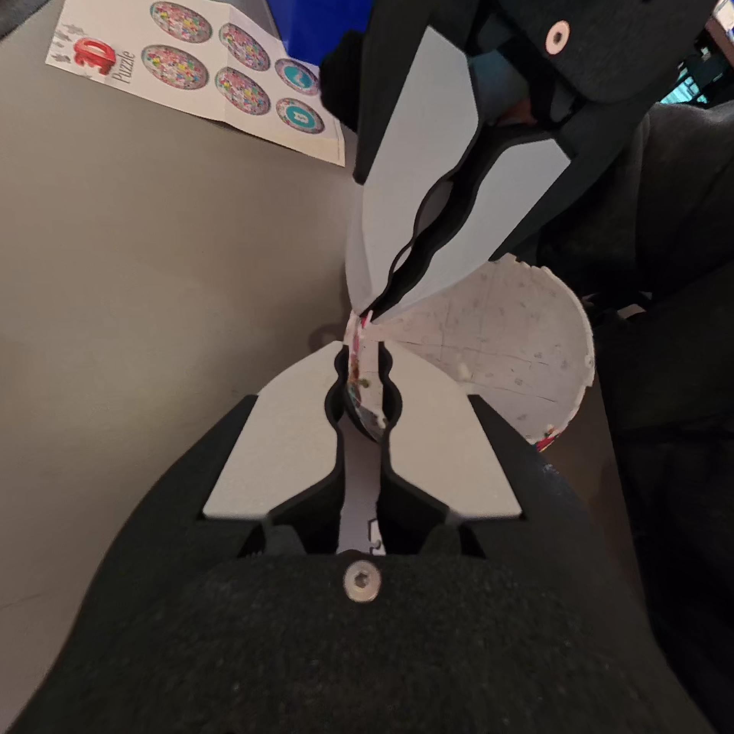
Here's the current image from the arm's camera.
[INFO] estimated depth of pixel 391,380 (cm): 10.1
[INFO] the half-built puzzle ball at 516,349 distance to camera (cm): 16.9
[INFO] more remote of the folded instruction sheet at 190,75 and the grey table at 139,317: folded instruction sheet
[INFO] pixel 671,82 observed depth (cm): 9.5
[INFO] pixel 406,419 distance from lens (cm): 8.5
